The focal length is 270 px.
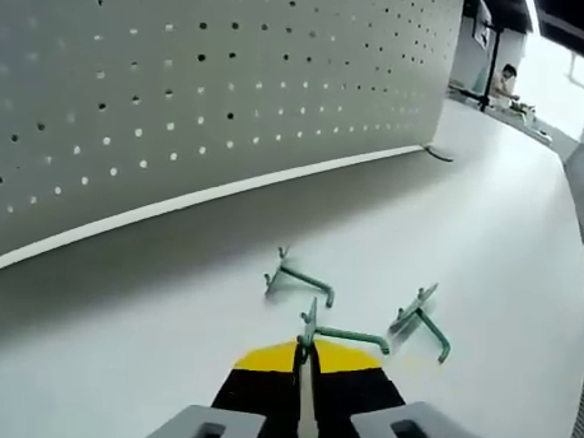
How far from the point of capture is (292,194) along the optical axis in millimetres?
264

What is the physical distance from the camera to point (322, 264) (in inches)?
7.61

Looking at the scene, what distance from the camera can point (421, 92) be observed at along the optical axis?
345mm

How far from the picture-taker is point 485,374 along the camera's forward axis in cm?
11.8

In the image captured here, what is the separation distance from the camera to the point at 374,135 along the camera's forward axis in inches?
13.28

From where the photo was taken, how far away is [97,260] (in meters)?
0.17

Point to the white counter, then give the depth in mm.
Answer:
[148,322], 137 mm

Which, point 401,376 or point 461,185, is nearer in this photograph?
point 401,376

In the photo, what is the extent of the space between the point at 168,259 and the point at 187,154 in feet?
0.28

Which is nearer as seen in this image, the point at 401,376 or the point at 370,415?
the point at 370,415

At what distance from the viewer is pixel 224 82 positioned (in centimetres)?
19.0

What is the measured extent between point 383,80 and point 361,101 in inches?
1.75

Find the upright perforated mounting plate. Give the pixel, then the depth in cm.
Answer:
(187, 55), 16.0 cm

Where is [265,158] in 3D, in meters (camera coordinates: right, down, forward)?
(-0.026, -0.059, 0.258)

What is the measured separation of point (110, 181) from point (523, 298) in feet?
1.20

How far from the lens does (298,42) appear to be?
0.663 ft

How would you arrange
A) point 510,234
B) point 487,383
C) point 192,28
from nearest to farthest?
1. point 487,383
2. point 192,28
3. point 510,234

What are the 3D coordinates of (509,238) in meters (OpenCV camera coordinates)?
(0.254, 0.024, 0.240)

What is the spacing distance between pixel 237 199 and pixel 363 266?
129mm
